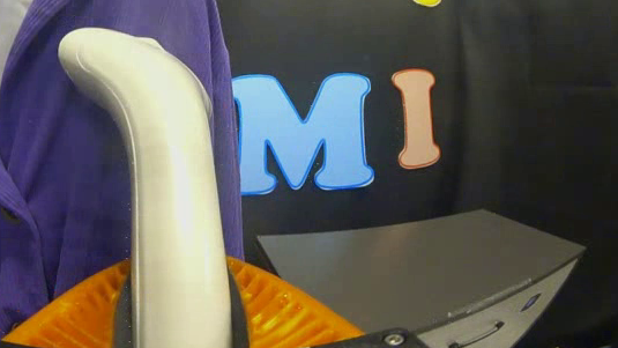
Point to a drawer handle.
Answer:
[478,338]

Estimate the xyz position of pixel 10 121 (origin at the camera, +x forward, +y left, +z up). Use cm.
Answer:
(19.4, 19.7, 3.2)

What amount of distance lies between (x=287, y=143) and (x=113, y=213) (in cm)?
64.6

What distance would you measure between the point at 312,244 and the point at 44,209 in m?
0.424

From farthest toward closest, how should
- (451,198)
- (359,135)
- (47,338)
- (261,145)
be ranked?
(451,198)
(359,135)
(261,145)
(47,338)

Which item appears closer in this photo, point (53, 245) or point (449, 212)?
point (53, 245)

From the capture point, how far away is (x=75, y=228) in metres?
0.223

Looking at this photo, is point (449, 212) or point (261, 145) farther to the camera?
point (449, 212)

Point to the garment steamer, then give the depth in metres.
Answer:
[169, 208], 0.113 metres

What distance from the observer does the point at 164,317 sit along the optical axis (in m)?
0.097

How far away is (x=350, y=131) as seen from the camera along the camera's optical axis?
36.83 inches

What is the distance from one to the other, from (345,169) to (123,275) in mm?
842

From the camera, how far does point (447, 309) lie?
1.374 feet

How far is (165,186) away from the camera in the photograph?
4.56 inches

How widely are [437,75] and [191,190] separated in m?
1.068

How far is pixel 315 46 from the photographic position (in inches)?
34.48

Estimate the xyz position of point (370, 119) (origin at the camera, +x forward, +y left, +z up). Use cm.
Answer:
(95.6, -16.0, 15.0)

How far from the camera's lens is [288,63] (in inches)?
33.52

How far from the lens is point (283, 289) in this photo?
12.1 centimetres
